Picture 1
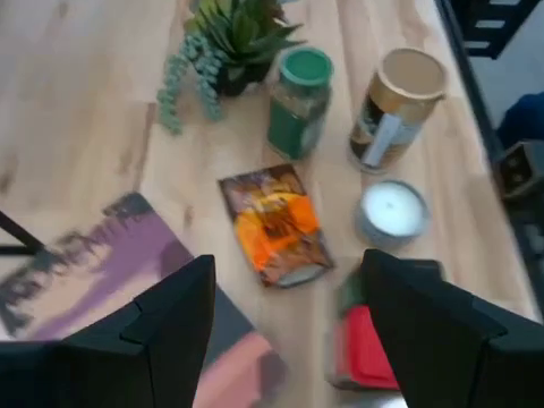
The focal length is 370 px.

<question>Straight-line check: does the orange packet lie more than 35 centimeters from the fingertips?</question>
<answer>no</answer>
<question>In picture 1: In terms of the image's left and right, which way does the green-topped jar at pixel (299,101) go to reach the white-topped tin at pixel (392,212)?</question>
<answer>right</answer>
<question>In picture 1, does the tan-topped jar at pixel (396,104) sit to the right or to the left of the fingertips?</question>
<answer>right</answer>
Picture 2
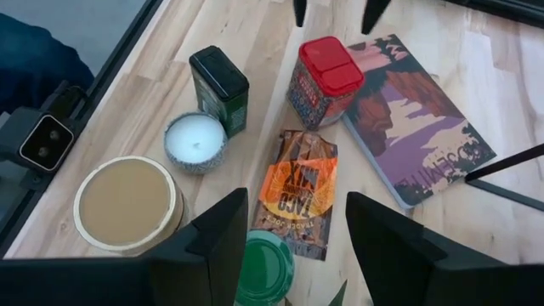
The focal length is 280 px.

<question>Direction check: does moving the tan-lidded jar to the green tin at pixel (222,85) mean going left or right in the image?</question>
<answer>right</answer>
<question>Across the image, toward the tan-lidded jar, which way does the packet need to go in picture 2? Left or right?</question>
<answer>left</answer>
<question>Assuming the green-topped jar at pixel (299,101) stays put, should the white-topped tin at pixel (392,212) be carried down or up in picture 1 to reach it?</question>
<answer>up</answer>
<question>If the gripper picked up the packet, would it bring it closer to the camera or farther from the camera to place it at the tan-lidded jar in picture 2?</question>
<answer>closer</answer>
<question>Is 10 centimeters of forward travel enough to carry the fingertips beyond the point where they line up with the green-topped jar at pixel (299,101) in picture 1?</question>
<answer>no</answer>
